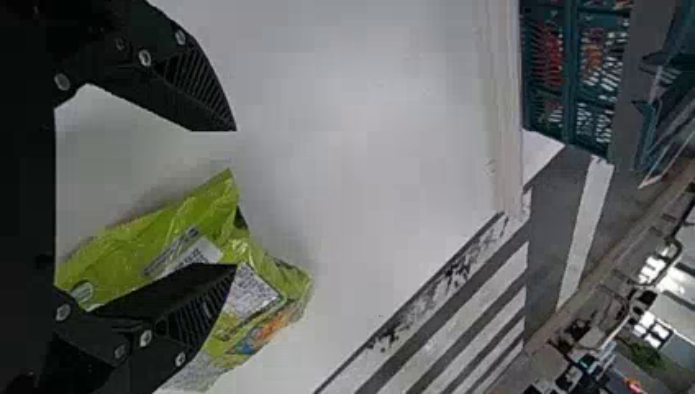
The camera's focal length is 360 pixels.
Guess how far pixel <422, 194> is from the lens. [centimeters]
~47.3cm.
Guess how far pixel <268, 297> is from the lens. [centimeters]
~31.4cm.
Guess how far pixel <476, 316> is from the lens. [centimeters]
~332.9cm.
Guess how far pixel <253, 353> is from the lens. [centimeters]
~34.1cm.
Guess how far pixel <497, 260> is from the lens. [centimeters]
~294.6cm.
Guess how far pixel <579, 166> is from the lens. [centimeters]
~303.8cm.
